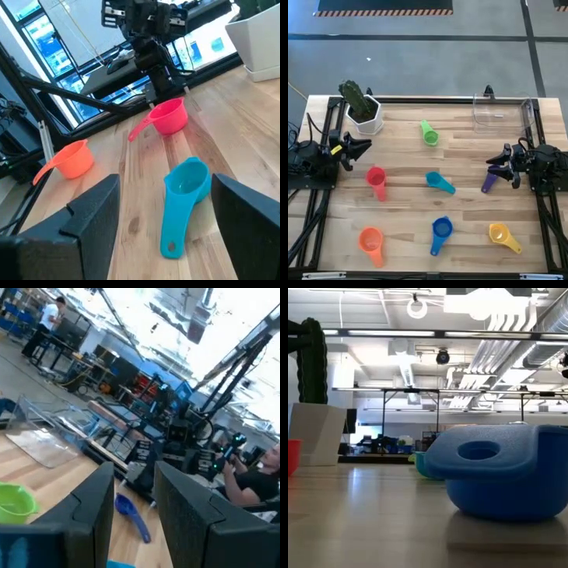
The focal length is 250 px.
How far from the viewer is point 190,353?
15.189 ft

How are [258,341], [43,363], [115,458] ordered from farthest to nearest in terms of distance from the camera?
[43,363] → [258,341] → [115,458]

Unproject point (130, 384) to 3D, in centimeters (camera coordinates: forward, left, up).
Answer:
(475.0, 19.5, 81.0)

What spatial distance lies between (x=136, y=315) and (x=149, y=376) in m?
1.15

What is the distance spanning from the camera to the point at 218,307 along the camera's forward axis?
3703 mm

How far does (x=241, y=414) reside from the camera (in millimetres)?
4557

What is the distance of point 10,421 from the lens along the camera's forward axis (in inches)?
21.68

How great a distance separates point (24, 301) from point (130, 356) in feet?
7.44

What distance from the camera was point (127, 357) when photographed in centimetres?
475.7

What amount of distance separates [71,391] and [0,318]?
1.90m

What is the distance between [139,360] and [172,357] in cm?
61.1

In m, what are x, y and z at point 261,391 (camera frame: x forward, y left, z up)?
(4.446, -2.028, 0.608)

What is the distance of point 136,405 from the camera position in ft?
8.54

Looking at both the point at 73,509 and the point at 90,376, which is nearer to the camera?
the point at 73,509

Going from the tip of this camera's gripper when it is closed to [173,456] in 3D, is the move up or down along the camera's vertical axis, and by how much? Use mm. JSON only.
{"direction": "down", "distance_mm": 45}

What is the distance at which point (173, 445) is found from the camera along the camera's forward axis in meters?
0.60

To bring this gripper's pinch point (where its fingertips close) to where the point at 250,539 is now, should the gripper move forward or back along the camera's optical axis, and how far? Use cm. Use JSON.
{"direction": "back", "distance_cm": 6.3}

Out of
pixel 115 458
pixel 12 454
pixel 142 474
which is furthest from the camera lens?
pixel 115 458

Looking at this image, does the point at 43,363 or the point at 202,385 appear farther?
the point at 43,363

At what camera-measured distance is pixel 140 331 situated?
468.6cm

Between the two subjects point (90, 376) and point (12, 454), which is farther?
point (90, 376)

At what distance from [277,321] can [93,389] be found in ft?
10.66

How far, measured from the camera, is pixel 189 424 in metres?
0.61

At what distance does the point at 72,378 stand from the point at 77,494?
16.538 ft

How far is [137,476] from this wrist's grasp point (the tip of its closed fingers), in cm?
65.8

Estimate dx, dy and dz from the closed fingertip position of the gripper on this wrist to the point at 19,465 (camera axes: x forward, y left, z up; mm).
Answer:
(380, 244, -57)

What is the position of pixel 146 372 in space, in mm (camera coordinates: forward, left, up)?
(4730, -109, 1018)
